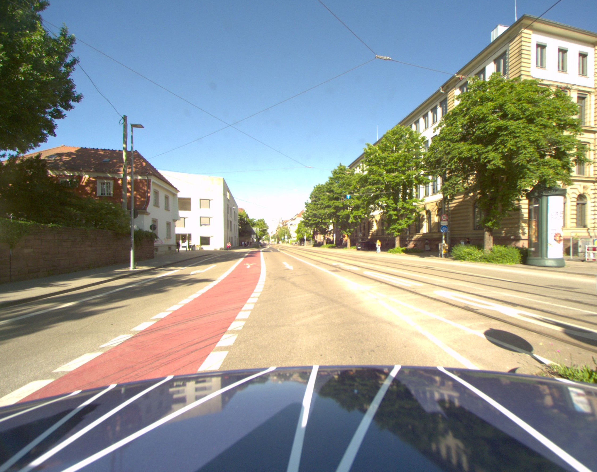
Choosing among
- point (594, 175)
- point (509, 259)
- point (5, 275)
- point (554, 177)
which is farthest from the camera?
point (594, 175)

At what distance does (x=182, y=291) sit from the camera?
29.8 ft

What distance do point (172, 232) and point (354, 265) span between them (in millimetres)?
24689

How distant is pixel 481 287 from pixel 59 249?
1875cm

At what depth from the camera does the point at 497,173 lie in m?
14.3

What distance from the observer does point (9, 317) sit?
667 centimetres

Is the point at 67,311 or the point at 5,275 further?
the point at 5,275

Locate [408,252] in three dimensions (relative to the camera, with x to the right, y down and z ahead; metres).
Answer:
(12.88, 1.90, 27.06)

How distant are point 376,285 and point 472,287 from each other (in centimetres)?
328

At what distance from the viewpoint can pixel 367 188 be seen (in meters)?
25.0

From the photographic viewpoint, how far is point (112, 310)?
6874 mm

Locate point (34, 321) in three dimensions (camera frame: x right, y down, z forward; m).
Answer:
(-6.34, 2.08, 6.30)

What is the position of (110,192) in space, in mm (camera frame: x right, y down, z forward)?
(-16960, -3933, 23617)

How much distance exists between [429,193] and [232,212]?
146 feet

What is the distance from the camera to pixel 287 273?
1275 centimetres

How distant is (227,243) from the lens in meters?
50.1

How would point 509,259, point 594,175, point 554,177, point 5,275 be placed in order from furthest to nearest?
point 594,175, point 509,259, point 554,177, point 5,275

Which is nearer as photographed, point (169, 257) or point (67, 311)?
point (67, 311)

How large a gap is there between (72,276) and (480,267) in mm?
22382

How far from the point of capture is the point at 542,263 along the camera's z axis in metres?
12.6

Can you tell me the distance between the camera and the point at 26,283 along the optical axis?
1111cm

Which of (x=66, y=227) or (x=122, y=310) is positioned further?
(x=66, y=227)

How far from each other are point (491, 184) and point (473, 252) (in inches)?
192
